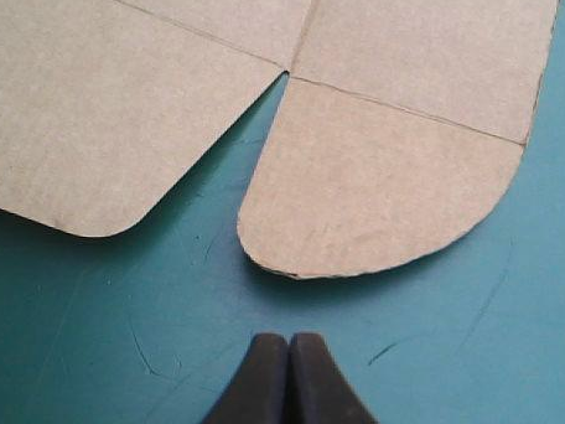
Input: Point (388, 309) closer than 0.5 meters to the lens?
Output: Yes
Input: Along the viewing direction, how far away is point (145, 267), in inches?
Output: 8.7
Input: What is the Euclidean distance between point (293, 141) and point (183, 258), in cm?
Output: 6.0
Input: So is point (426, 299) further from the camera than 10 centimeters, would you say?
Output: Yes
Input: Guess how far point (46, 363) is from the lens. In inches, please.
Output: 8.2
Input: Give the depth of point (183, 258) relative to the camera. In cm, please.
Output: 22.1
